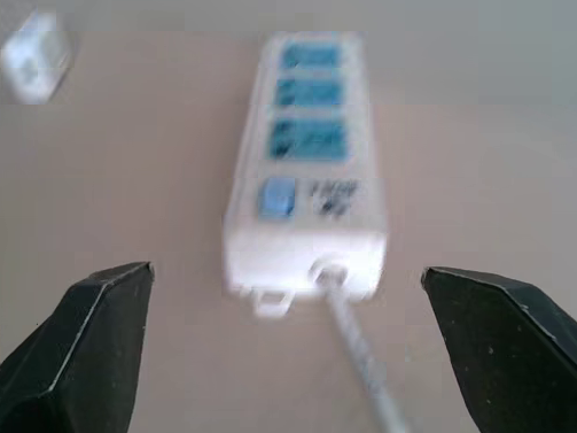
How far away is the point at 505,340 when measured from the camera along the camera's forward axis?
7.7 cm

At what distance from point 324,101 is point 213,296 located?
11.3 centimetres

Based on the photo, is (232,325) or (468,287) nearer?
(468,287)

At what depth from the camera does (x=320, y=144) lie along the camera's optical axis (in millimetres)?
211

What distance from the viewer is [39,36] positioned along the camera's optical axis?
29.4 cm

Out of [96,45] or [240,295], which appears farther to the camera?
[96,45]

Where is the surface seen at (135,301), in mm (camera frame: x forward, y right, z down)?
(86, -30, 17)

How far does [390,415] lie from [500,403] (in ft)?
0.294

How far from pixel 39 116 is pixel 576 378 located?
325 mm

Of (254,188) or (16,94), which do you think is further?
(16,94)

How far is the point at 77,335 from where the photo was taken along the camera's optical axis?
6.3 cm

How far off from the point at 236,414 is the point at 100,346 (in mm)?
105

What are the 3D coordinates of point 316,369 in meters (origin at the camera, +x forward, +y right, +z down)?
(0.173, 0.010, 0.059)

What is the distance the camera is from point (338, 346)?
0.591 ft

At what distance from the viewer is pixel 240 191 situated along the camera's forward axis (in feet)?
0.631

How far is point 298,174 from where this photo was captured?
0.197 metres

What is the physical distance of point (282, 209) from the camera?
18.0 centimetres

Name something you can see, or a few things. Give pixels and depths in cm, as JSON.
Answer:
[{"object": "charger", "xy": [36, 54], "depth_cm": 28.7}]
